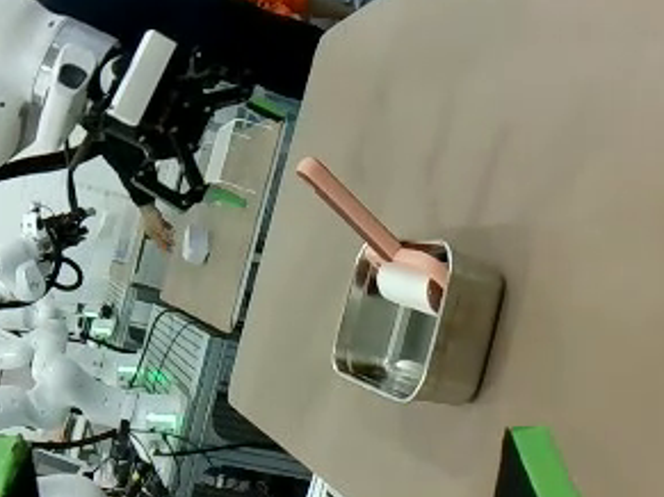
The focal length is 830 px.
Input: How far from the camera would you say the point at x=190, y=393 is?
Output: about 2117 millimeters
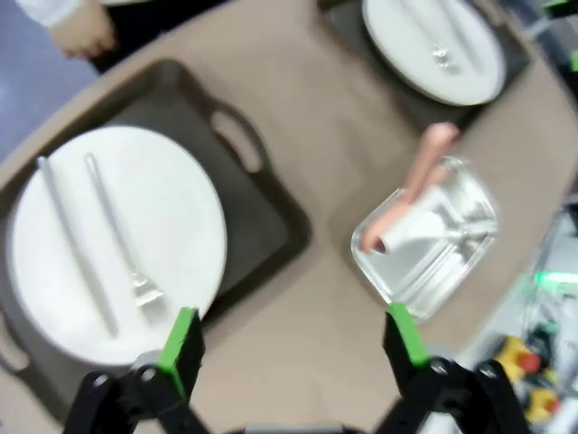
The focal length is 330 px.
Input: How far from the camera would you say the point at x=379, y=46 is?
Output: about 409 millimeters
